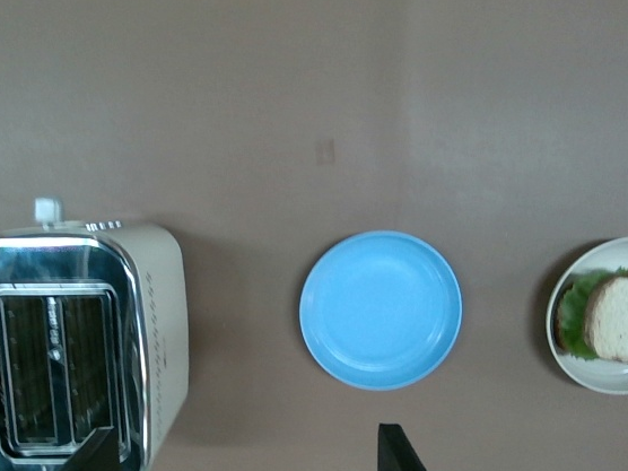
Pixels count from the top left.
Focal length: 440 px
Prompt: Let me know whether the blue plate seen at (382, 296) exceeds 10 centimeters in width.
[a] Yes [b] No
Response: a

